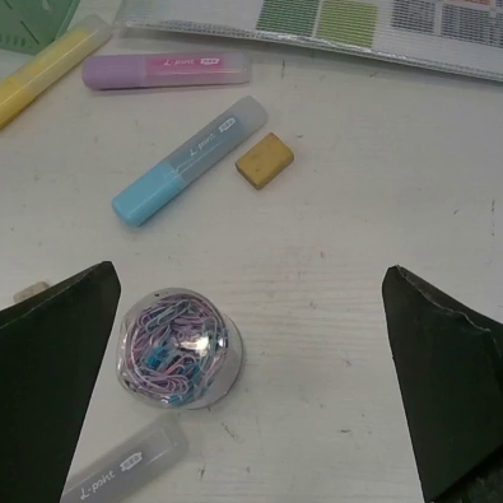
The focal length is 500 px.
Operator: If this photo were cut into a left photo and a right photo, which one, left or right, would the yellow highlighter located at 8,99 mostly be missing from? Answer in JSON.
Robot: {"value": "right"}
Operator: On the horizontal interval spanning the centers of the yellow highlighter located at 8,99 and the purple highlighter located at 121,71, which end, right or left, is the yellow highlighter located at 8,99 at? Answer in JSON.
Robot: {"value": "left"}
